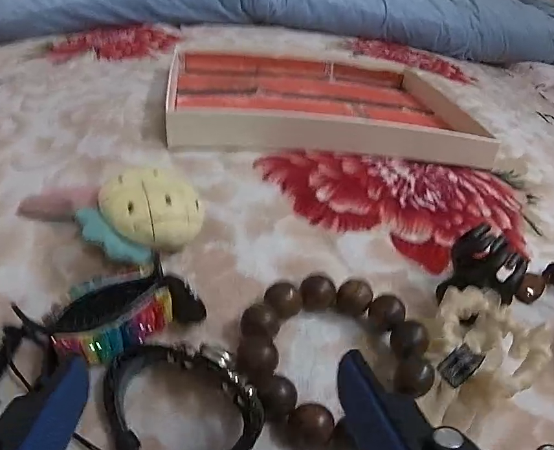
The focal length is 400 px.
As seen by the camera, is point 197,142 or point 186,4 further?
point 186,4

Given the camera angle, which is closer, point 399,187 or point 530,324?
point 530,324

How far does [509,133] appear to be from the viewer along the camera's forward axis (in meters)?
0.485

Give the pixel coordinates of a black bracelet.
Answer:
[184, 413]

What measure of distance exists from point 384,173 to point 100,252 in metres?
0.230

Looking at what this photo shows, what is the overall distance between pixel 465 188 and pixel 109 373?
12.93 inches

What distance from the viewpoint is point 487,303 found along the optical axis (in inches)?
7.52

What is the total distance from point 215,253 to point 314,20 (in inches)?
29.37

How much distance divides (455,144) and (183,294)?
0.987ft

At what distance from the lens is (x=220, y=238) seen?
0.780 ft

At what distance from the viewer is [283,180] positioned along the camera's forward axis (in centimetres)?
29.7

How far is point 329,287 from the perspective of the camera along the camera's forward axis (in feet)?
0.662

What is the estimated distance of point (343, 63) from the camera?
52.8 cm

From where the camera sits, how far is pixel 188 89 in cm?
42.8

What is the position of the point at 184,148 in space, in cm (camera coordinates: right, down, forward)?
(-7.4, -6.3, 31.7)

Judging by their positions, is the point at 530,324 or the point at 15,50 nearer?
the point at 530,324

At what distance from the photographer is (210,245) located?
23.2 centimetres

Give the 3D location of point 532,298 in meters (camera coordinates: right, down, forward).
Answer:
(0.182, 0.046, 0.237)

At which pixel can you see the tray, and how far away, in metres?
(331,138), 0.334 metres
